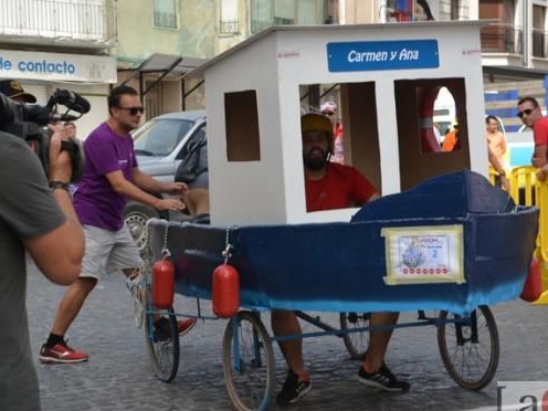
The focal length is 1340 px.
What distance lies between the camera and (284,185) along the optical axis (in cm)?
728

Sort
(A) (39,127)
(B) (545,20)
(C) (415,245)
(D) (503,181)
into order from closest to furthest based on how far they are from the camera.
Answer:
(A) (39,127)
(C) (415,245)
(D) (503,181)
(B) (545,20)

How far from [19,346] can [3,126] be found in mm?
572

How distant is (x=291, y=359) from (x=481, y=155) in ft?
5.32

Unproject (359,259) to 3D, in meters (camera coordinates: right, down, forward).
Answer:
(0.43, 0.27, 6.79)

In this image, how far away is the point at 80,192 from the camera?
949 centimetres

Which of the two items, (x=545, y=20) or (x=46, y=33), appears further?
(x=545, y=20)

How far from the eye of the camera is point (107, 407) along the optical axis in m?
7.83

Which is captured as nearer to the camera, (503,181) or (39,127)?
(39,127)

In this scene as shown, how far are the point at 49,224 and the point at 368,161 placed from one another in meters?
5.97

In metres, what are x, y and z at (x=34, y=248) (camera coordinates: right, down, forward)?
(-0.58, 0.10, 3.27)

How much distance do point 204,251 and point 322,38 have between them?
1.38 metres

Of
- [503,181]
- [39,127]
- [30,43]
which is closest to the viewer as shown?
[39,127]

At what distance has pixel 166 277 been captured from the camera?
26.0 feet

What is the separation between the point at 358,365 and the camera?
8.94m

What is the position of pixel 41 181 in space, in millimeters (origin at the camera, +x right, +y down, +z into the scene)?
(-567, -58, 3271)

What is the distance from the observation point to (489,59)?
55355 mm

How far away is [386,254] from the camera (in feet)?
22.1

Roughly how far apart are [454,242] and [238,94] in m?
1.80

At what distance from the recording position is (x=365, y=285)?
268 inches

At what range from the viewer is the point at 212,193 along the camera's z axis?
828cm

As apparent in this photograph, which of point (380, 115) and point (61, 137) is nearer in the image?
point (61, 137)

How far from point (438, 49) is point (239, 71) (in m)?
1.15
